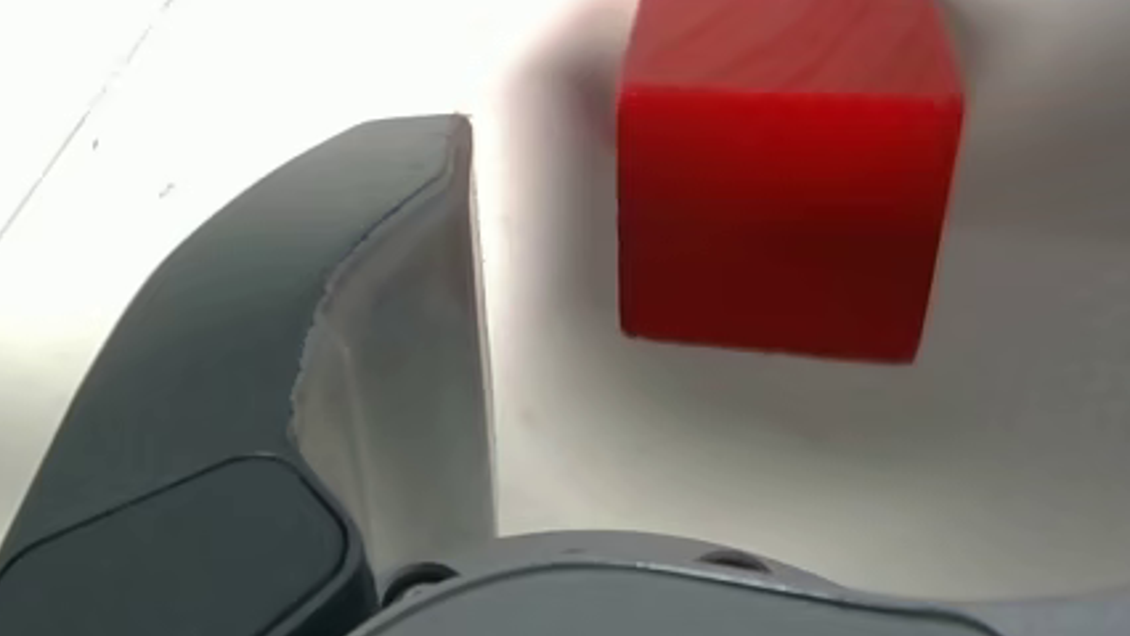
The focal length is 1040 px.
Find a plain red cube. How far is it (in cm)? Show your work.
Location: (786, 160)
Edges: (617, 162), (956, 171)
Size in the image = sqrt((956 - 617)^2 + (171 - 162)^2) = 339 px
Physical size ≈ 3.9 cm
Distance = focal length * physical size / size in the image = 1040 * 3.9 / 339 = 12.0 cm
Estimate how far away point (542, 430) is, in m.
0.218
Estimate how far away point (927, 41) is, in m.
0.129
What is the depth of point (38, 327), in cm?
24.1
